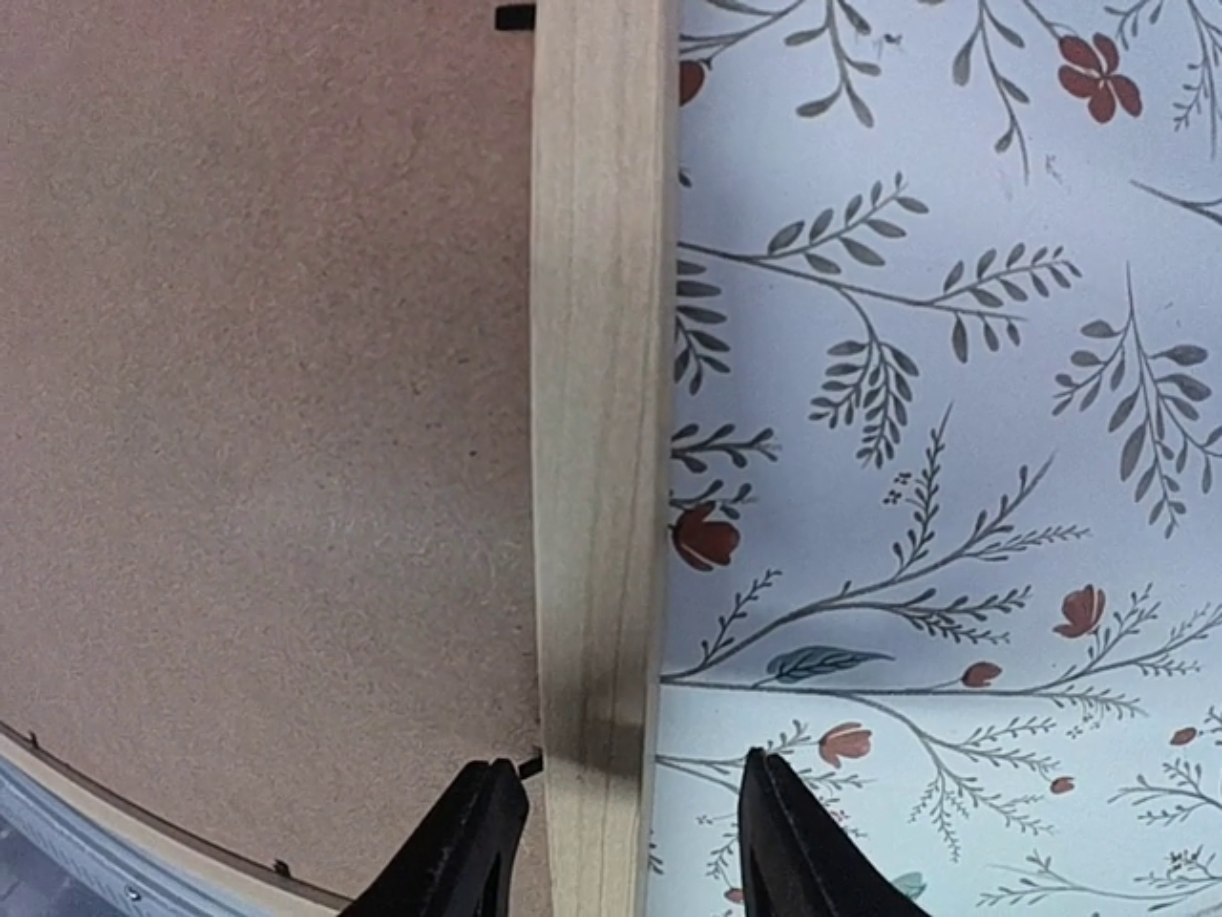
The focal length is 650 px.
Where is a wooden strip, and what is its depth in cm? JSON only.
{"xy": [604, 56], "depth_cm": 7.5}
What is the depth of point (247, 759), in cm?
12.9
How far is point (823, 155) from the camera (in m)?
0.097
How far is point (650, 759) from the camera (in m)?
0.106
